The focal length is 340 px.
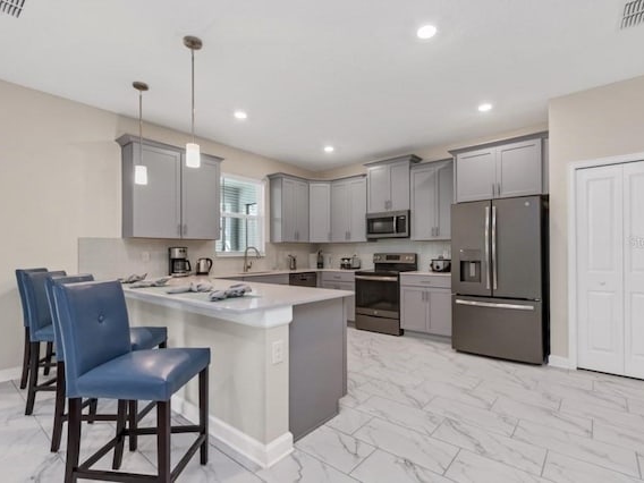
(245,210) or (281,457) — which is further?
(245,210)

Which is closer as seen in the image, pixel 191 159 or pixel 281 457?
pixel 281 457

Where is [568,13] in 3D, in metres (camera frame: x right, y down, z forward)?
(1.63, -1.51, 2.17)

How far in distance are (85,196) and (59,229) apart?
1.37 ft

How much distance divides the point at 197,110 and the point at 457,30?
8.95 feet

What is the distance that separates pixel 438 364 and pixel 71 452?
3081 mm

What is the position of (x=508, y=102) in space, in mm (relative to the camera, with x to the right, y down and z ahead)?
(1978, -1469, 3501)

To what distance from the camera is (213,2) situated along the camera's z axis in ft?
7.05

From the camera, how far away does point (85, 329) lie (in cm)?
157

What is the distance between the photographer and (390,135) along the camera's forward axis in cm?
456

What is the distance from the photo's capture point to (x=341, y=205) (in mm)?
5823

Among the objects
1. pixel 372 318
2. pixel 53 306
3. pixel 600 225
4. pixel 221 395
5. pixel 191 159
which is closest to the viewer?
pixel 53 306

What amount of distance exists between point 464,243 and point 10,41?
14.5 ft

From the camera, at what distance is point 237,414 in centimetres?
207

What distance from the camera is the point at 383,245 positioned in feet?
18.4

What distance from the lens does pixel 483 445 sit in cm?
204

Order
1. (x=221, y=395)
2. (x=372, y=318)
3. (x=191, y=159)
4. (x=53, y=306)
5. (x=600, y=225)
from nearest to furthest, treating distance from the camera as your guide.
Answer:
(x=53, y=306)
(x=221, y=395)
(x=191, y=159)
(x=600, y=225)
(x=372, y=318)

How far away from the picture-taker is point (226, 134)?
453 cm

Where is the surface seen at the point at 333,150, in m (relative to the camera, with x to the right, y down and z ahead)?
(0.20, -1.42, 5.25)

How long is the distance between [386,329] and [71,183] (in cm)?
415

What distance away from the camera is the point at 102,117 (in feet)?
12.4

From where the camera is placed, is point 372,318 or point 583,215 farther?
point 372,318

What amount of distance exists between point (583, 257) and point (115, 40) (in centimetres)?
450
